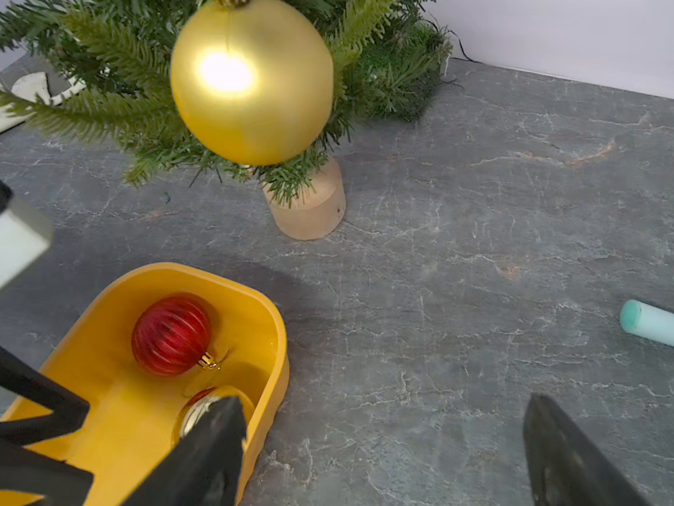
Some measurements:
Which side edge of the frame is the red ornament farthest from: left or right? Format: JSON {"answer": "right"}
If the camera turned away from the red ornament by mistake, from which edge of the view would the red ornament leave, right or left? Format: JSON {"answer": "left"}
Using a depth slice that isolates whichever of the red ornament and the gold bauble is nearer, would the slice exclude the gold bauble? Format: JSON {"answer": "no"}
